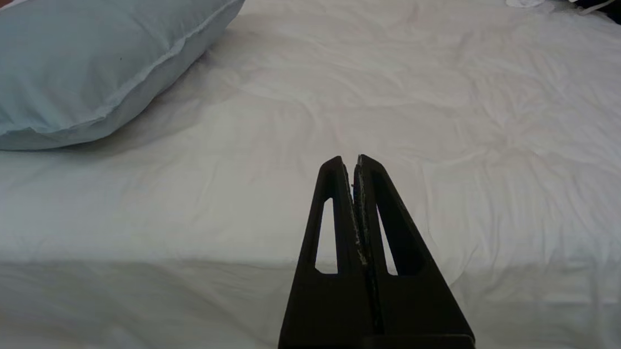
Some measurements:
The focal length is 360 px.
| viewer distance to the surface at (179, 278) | 43 cm. |
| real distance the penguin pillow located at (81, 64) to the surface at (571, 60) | 90 cm. |
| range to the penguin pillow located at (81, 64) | 45 cm. |
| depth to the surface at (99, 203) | 45 cm. |
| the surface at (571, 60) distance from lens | 74 cm. |
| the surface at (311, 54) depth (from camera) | 76 cm. |
